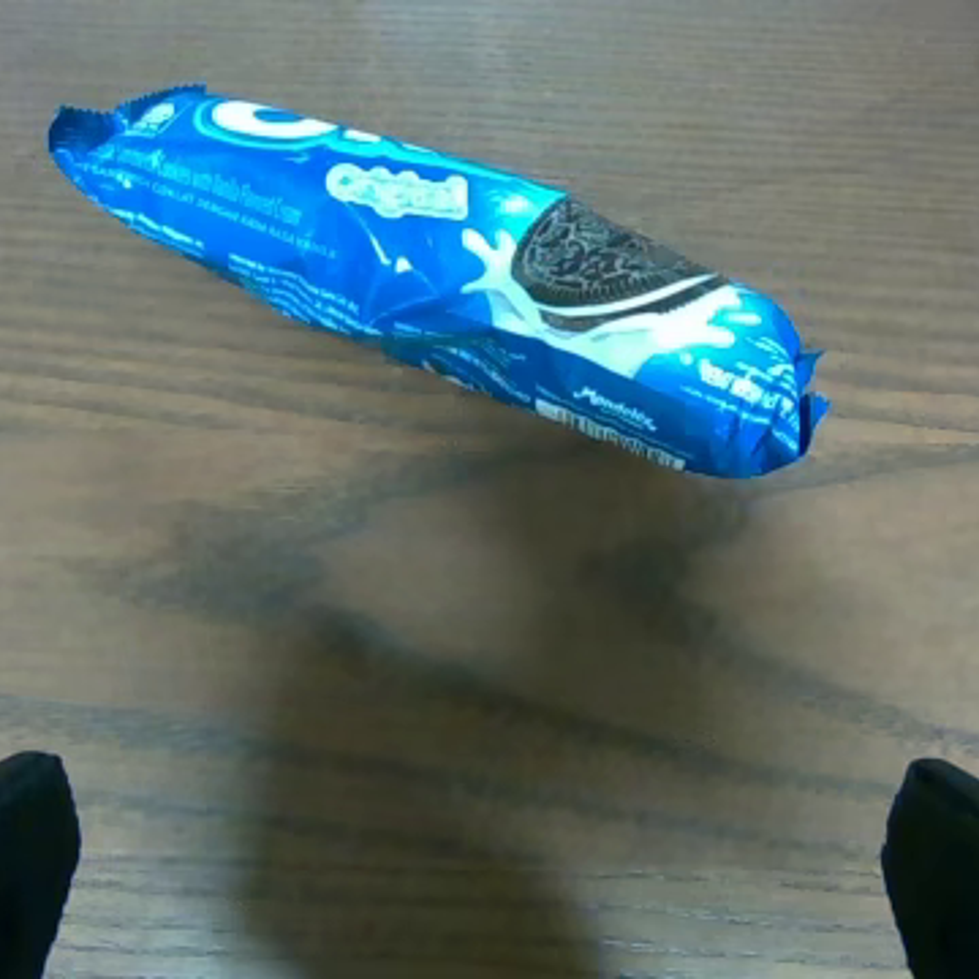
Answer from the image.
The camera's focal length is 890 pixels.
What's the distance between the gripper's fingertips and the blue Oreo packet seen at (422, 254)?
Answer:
13.1 cm
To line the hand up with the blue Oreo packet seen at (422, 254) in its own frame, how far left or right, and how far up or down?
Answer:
1.1 cm left, 3.4 cm up
